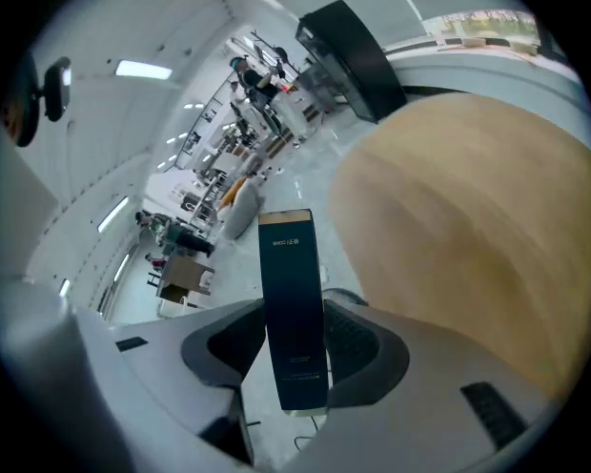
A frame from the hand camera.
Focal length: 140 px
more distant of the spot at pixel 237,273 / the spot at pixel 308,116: the spot at pixel 308,116
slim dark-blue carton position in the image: 287,261
